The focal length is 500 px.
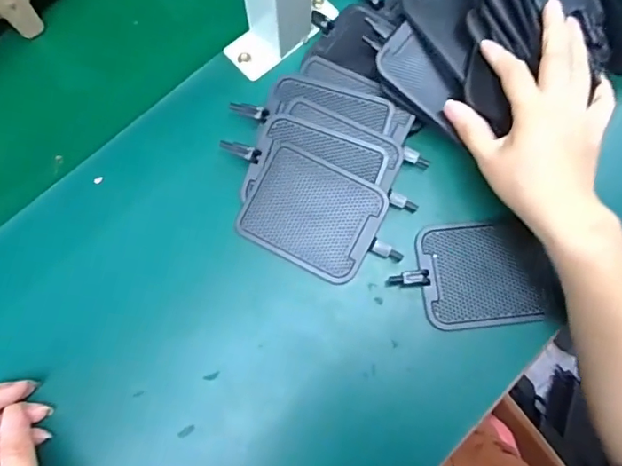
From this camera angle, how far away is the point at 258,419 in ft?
1.156

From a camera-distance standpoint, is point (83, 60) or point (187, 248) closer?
point (187, 248)

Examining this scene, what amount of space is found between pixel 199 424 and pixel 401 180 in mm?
233

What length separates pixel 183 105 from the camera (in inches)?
15.59

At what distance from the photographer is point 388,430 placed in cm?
34.5

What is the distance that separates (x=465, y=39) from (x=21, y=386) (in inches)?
16.04

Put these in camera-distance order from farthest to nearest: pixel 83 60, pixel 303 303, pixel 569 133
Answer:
1. pixel 83 60
2. pixel 303 303
3. pixel 569 133

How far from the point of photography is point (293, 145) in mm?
382

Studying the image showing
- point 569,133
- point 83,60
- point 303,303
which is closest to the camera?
point 569,133

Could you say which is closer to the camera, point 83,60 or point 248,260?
point 248,260

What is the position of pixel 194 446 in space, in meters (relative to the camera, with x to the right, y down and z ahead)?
(-0.079, 0.146, 0.346)

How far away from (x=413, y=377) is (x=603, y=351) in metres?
0.128

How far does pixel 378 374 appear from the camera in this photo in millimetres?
356

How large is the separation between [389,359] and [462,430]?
0.228ft

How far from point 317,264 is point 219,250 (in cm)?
7.5

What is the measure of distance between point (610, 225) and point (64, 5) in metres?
0.465

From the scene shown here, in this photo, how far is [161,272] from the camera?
0.381 meters

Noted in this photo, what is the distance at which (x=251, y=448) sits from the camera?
0.346 metres

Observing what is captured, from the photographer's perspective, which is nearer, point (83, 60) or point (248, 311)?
point (248, 311)

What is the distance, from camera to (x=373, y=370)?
356 mm

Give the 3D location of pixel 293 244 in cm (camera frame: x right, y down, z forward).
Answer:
(-1.3, 0.9, 37.7)

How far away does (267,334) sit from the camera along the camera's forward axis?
369mm

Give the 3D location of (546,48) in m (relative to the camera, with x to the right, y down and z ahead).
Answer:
(0.166, -0.131, 0.344)
